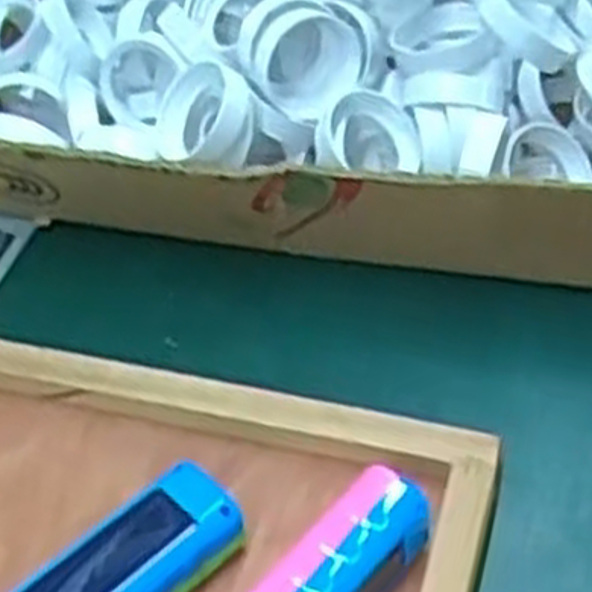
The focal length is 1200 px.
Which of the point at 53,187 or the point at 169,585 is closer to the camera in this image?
the point at 169,585

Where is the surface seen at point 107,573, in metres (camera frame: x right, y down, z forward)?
(-0.075, 0.110, 0.488)

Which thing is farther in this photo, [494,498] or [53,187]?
[53,187]

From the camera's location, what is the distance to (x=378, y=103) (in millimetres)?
591

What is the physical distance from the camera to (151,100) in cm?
63.9

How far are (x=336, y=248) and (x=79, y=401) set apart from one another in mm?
148

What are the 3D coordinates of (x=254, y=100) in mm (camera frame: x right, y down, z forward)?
(-20, -96, 585)

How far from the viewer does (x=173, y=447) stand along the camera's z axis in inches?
22.09

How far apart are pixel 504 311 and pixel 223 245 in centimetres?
15.3

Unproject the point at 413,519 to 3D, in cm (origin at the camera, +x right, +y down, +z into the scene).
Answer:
(4.6, 8.8, 47.3)

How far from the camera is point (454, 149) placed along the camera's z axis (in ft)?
1.98

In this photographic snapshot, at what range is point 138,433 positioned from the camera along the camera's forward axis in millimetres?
566

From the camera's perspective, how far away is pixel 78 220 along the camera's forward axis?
65.8 cm

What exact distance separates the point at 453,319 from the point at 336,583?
0.18m

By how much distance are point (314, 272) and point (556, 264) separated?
4.92 inches

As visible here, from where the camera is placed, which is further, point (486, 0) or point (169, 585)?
point (486, 0)

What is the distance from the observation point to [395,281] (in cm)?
61.2

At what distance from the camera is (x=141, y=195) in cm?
60.4

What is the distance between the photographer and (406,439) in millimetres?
526

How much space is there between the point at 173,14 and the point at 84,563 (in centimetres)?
28.2

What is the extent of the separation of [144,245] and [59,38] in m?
0.12
